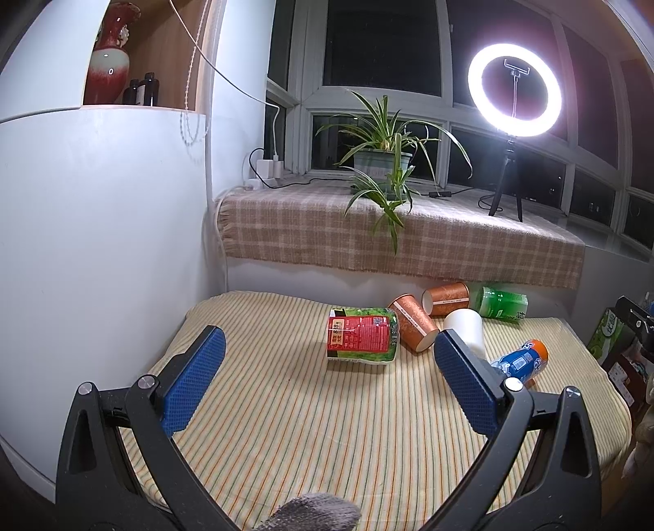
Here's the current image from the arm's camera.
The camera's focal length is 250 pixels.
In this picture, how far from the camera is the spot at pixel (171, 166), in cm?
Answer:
Roughly 37.0 cm from the viewpoint.
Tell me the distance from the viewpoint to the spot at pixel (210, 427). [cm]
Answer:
22.5 cm or so.
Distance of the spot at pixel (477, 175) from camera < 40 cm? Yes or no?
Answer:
No.
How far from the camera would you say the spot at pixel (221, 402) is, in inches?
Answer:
Close to 10.3 in.
